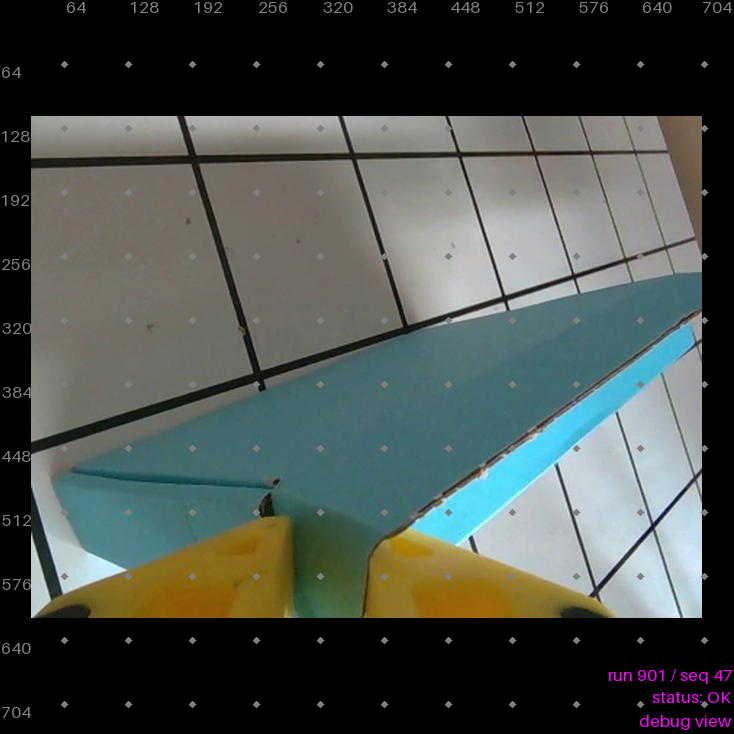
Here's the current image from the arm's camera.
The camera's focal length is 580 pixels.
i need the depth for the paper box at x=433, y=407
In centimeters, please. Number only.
13.9
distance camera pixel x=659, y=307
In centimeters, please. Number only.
19.0
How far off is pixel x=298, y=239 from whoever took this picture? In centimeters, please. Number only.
27.5
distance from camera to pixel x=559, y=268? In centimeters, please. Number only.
43.9
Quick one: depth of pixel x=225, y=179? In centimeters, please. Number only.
25.2
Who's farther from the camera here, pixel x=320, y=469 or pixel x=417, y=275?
pixel x=417, y=275
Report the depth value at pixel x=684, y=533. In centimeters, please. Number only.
49.8
